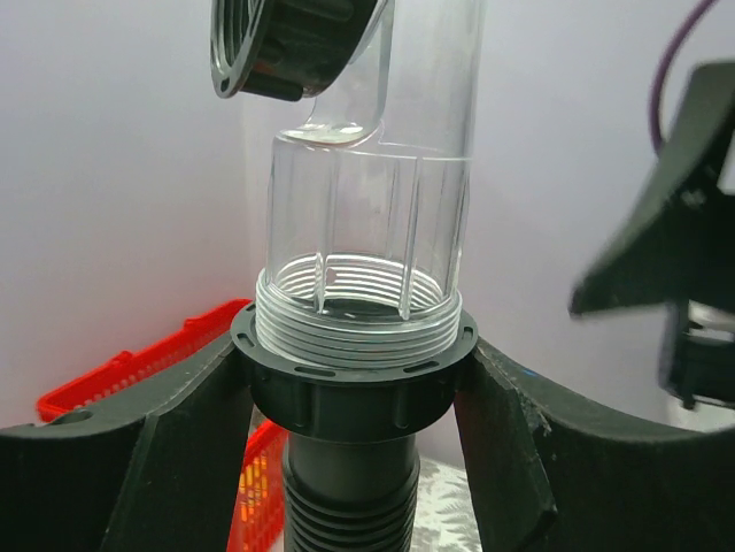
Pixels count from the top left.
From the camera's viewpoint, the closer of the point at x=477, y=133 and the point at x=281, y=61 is the point at x=281, y=61.
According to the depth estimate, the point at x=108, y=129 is 66 cm from the camera.
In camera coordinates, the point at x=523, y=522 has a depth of 8 cm.
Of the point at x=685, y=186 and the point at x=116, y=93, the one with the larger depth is the point at x=116, y=93.
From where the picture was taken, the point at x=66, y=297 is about 64 cm away.
